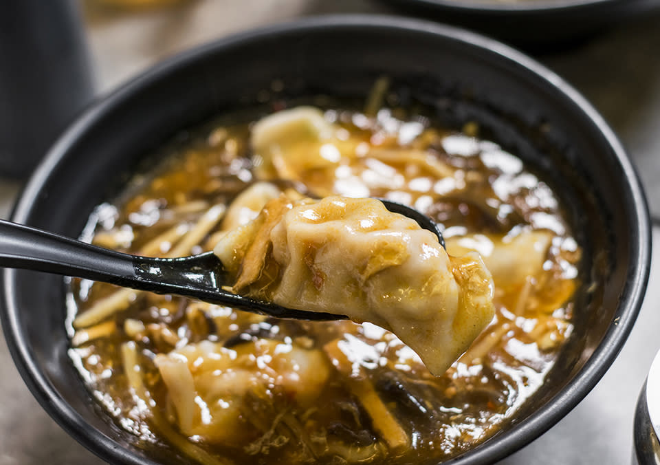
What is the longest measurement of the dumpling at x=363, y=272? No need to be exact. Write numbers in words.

Sixty-five millimetres.

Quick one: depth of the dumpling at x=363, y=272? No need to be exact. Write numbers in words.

Two hundred fifty-one millimetres.

